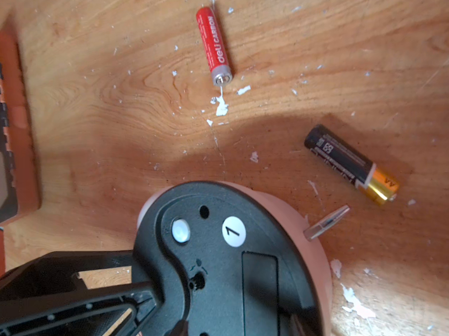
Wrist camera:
<question>Which of the red AA battery at 215,52 or the black-and-gold battery at 356,167 would a wiper moving downward from the image's top border reach sooner?</question>
<answer>the red AA battery</answer>
<question>If I drag the black-and-gold battery at 356,167 straight away from the red AA battery at 215,52, which way does it move in the image, left or right?</question>
<answer>right</answer>
<question>In the camera's view, would moving the gripper a little to the right bring it sideways nearer to the black-and-gold battery at 356,167?</question>
<answer>yes</answer>
